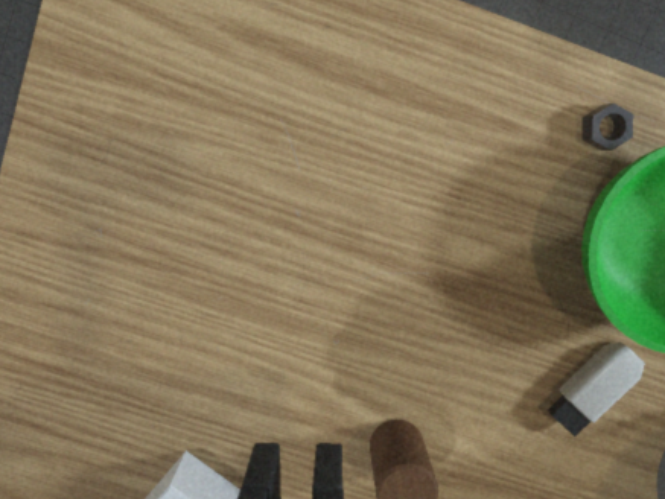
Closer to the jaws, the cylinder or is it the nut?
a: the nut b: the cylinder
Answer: b
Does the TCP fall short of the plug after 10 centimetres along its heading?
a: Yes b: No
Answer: b
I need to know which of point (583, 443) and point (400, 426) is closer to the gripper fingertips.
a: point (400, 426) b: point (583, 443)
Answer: a
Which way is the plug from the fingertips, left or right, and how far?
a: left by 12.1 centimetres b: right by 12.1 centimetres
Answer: b
